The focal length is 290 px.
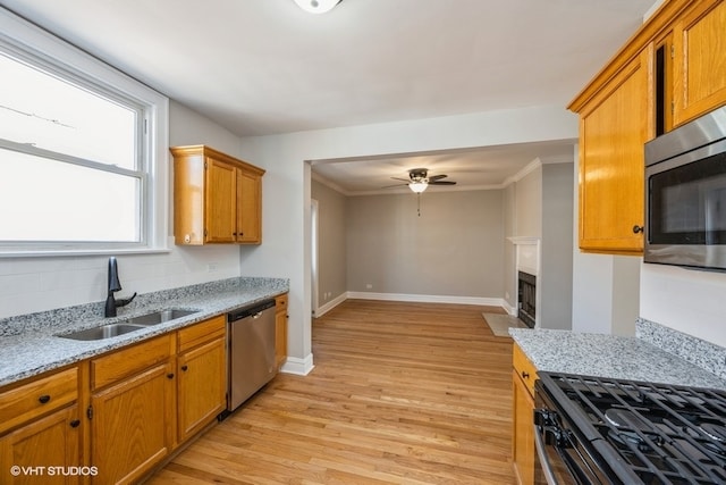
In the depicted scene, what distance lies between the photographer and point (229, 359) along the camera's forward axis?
2.39 metres

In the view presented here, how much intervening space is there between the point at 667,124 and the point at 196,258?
338cm

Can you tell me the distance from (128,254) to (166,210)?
0.50 m

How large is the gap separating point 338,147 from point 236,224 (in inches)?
52.7

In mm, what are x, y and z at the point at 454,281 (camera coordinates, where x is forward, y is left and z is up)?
(6605, -2068, -873)

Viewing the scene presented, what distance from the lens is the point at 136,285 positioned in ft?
7.61

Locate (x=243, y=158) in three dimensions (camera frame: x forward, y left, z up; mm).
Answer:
(3477, 1426, 1001)

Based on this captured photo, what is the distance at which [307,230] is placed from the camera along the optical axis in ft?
11.0

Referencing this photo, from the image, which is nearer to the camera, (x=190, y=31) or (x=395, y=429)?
(x=190, y=31)

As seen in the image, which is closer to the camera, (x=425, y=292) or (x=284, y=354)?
(x=284, y=354)

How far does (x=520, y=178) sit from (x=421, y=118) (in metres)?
3.27

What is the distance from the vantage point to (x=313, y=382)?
3.05 metres

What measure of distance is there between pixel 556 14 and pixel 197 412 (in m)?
3.36

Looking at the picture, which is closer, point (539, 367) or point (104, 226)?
point (539, 367)

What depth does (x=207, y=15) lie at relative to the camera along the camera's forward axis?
5.26 ft

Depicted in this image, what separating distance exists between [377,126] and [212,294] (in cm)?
242

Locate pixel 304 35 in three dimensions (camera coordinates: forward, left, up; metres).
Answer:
(1.76, 0.35, 1.24)

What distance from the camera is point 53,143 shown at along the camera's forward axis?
1889mm

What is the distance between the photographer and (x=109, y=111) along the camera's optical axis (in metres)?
2.24

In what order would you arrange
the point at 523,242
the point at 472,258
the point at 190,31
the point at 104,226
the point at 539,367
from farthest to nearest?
1. the point at 472,258
2. the point at 523,242
3. the point at 104,226
4. the point at 190,31
5. the point at 539,367

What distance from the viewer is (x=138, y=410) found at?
1.69 metres

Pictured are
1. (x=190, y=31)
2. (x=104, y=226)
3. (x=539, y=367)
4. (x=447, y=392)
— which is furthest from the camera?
(x=447, y=392)

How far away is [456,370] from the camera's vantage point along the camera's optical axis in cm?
331
